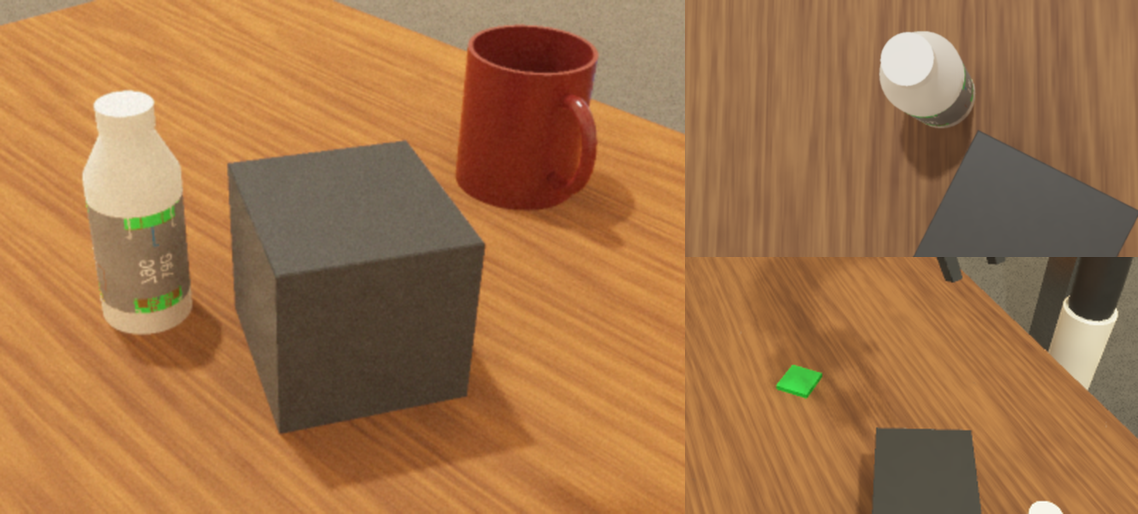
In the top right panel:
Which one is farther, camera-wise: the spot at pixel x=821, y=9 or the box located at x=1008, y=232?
The spot at pixel x=821, y=9
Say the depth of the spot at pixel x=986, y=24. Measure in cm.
45.4 centimetres
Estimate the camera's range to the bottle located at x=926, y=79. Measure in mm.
328 millimetres
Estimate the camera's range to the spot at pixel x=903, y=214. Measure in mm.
453 millimetres
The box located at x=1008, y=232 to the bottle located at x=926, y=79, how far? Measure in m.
0.101 metres
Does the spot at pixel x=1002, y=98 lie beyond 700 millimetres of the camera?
No
